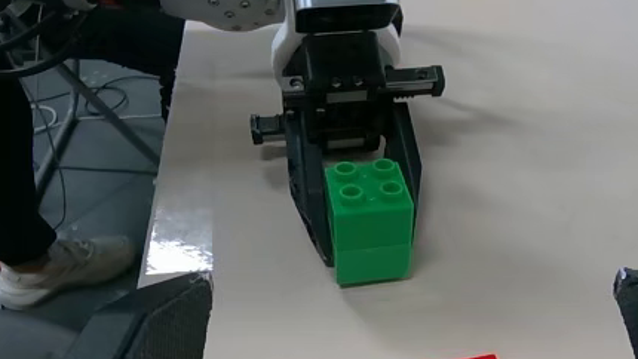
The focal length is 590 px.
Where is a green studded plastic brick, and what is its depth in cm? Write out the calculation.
Location: (371, 203)
Endpoints: (367, 164), (378, 281)
Size in pixels = √((378 - 367)² + (281 - 164)²) = 118 px
True size ≈ 4.7 cm
Depth = focal length · true size / size in pixels = 590 · 4.7 / 118 = 23.5 cm
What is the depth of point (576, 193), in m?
0.283
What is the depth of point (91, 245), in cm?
122.2
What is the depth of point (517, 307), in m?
0.237
